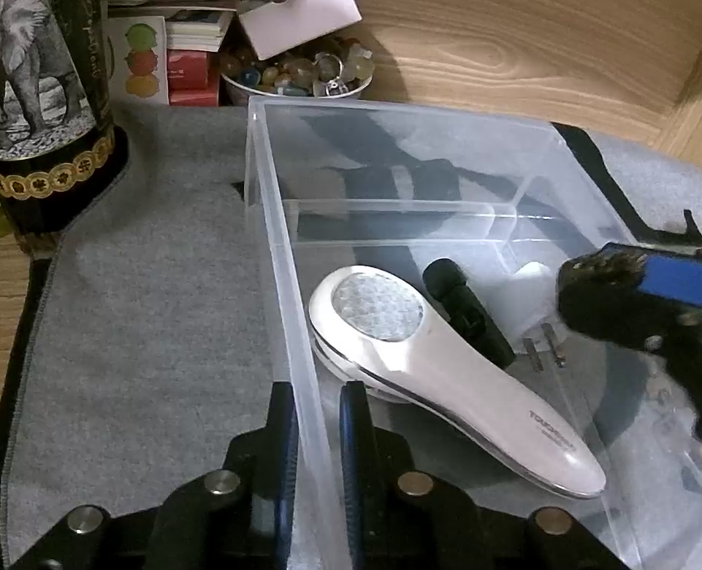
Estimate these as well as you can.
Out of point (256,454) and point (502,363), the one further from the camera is point (502,363).
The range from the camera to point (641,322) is 115 mm.
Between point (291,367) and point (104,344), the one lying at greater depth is point (104,344).
